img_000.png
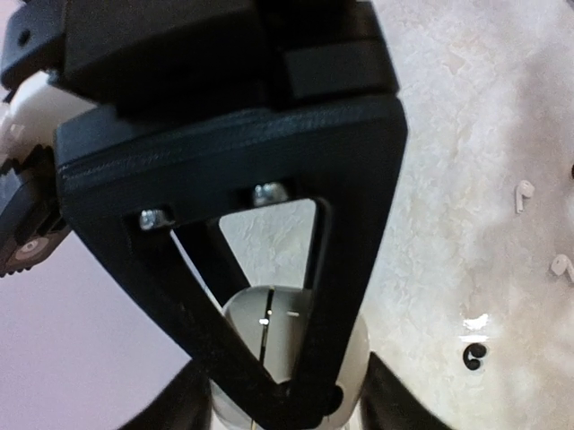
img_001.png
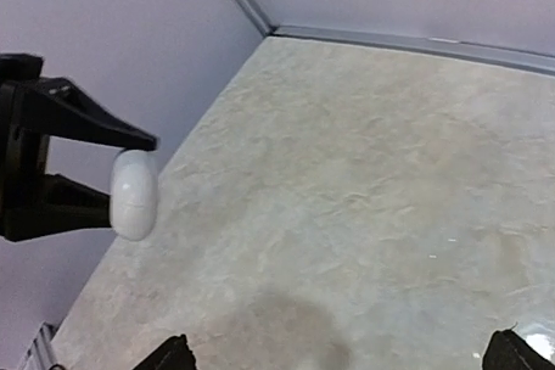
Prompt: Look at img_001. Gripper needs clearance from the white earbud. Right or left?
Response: Right.

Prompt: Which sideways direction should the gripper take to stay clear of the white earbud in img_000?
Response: Left.

